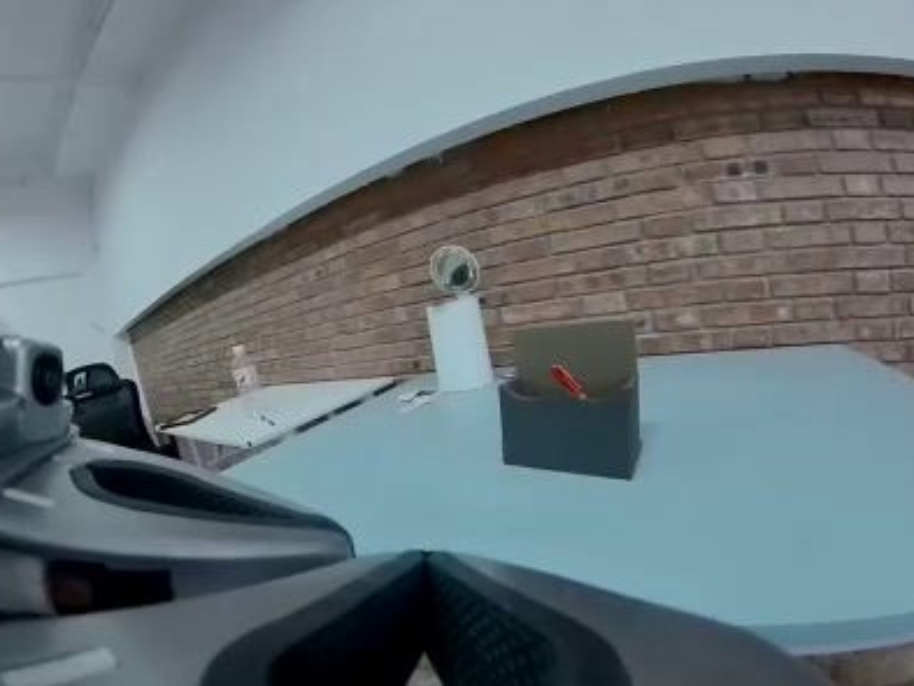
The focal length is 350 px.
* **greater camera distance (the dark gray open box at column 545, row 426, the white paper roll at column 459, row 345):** the white paper roll
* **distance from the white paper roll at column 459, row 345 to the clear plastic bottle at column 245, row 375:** 643 millimeters
